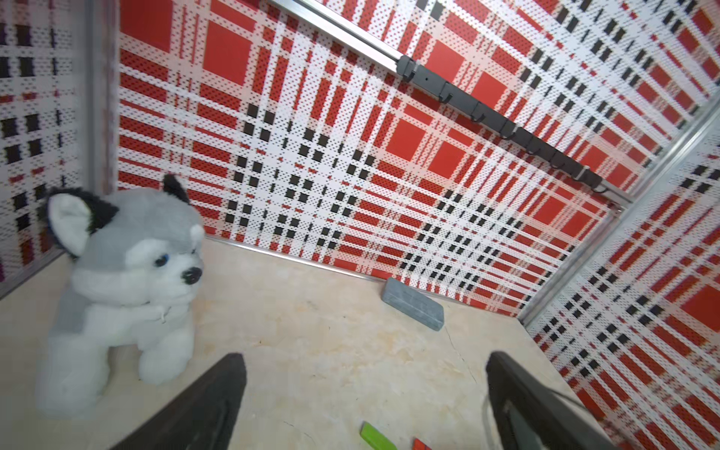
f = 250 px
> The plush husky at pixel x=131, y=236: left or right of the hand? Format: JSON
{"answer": "left"}
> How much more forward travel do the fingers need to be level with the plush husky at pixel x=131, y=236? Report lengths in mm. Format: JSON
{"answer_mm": 134}
